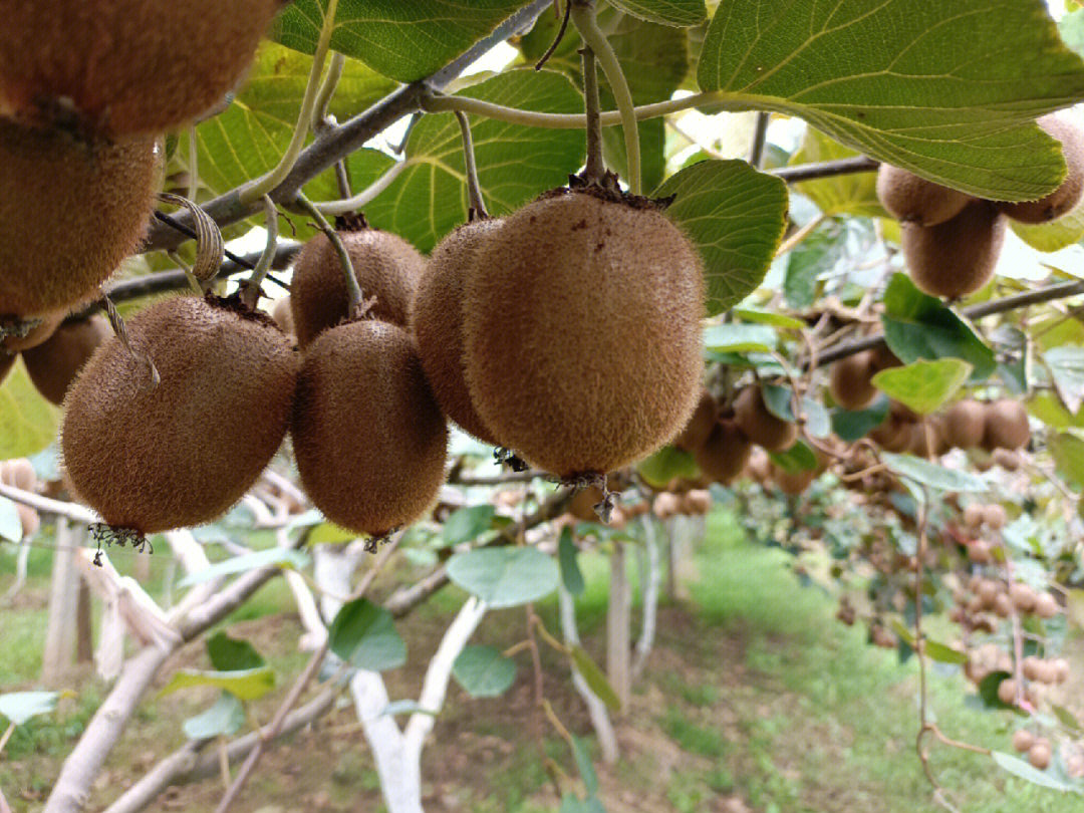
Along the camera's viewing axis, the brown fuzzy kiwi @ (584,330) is 0.258 m out.
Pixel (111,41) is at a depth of 0.193 m.
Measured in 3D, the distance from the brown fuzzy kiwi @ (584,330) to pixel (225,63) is 0.098 m.
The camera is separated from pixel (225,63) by 0.200 m.
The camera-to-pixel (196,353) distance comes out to 0.291 m.
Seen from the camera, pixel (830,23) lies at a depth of 0.271 m.
